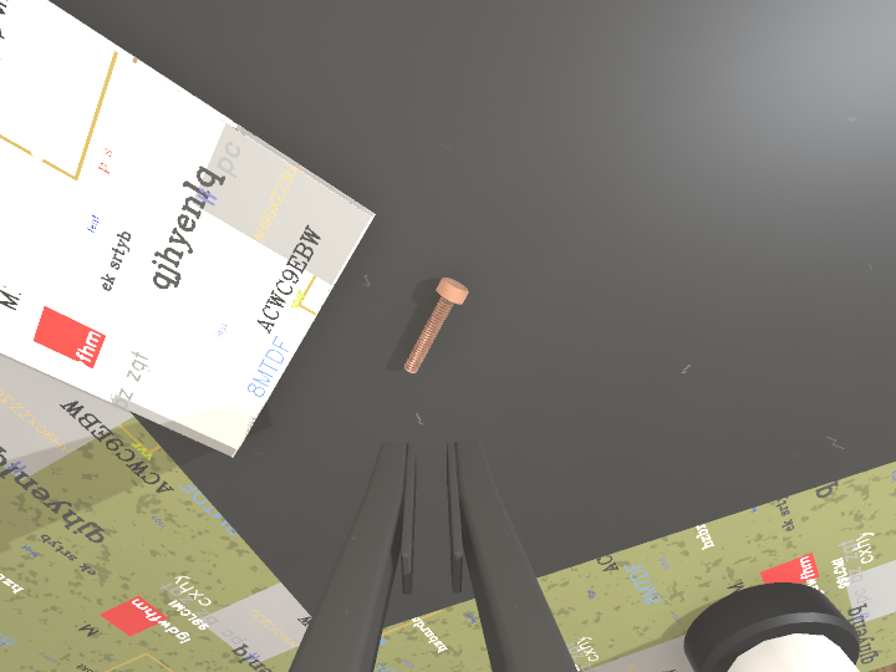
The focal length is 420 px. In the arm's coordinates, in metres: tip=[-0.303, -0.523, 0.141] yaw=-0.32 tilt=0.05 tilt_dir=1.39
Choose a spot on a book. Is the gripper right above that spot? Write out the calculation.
Book: pixel (152, 234)
Going straight down, the gripper lands at: (431, 351)
Error right in the image ≈ -0.095 m
Error up in the image ≈ 0.049 m
Image right, in the arm's axes = (cos(yaw), sin(yaw)) = (cos(-0.32), sin(-0.32)) = (0.949, -0.315)
Image up, in the arm's axes = (-sin(yaw), cos(yaw)) = (0.315, 0.949)
Move = error right × image right + error up × image up = -0.095 × (0.949, -0.315) + 0.049 × (0.315, 0.949) = (-0.075, 0.076) m
Target = tip + move = (-0.303, -0.523) + (-0.075, 0.076) = (-0.378, -0.447) m
Length of the move = √((-0.075)² + 0.076²) = 0.107 m
Lined up (within 0.02 m)? 0.107 ≥ 0.02, so no
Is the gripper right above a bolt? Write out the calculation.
Bolt: pixel (436, 319)
Going straight down, the gripper lands at: (431, 351)
Error right in the image ≈ 0.002 m
Error up in the image ≈ 0.017 m
Image right, in the arm's axes = (cos(yaw), sin(yaw)) = (cos(-0.32), sin(-0.32)) = (0.949, -0.315)
Image up, in the arm's axes = (-sin(yaw), cos(yaw)) = (0.315, 0.949)
Move = error right × image right + error up × image up = 0.002 × (0.949, -0.315) + 0.017 × (0.315, 0.949) = (0.007, 0.016) m
Target = tip + move = (-0.303, -0.523) + (0.007, 0.016) = (-0.296, -0.507) m
Length of the move = √(0.007² + 0.016²) = 0.017 m
Lined up (within 0.02 m)? 0.017 < 0.02, so yes
